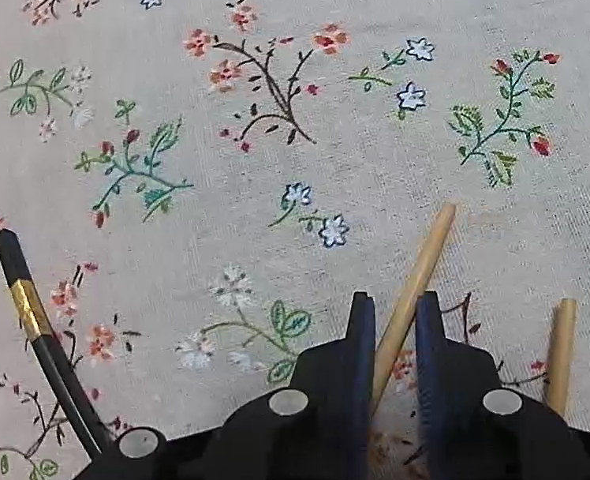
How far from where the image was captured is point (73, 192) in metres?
0.147

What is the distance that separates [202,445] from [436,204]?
0.088m

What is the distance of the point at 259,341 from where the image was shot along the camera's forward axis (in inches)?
5.07

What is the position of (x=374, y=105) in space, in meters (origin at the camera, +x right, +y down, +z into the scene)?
(0.023, -0.040, 0.138)

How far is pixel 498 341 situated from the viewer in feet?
0.388

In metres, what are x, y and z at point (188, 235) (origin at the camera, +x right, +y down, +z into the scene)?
(-0.031, -0.001, 0.138)

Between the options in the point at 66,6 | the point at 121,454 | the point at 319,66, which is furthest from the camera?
the point at 66,6

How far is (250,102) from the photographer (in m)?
0.144

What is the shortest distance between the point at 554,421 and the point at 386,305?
0.199 ft

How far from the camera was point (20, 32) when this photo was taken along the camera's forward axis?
0.544 ft

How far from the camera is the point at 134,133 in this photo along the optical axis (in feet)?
0.485

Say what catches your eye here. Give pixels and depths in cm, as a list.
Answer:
- wooden chopstick [421,257]: 12.7 cm

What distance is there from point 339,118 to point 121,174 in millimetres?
70

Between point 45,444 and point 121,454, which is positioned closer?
point 121,454

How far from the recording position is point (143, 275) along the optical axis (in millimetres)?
138

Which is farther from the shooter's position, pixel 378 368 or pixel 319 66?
pixel 319 66

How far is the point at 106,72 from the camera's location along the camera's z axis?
6.08 inches

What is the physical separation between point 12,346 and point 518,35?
0.196 metres
